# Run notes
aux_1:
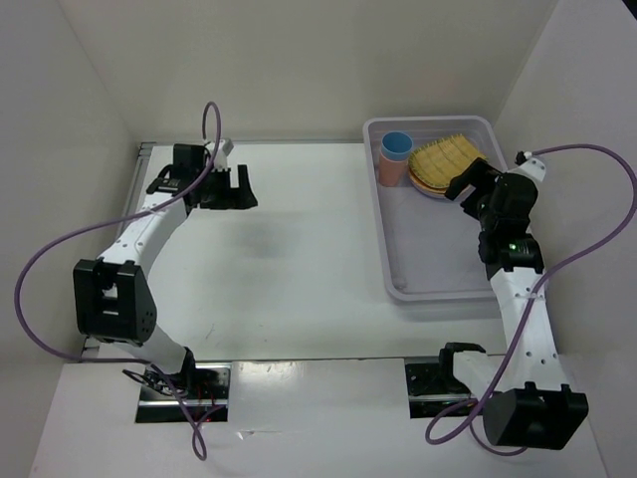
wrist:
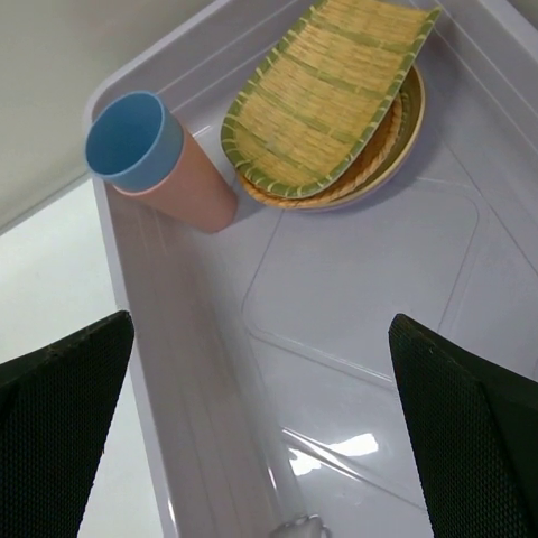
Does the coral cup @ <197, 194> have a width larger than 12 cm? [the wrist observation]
no
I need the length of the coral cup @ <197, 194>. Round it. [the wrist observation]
16 cm end to end.
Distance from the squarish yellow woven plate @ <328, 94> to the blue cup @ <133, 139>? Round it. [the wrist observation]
roughly 20 cm
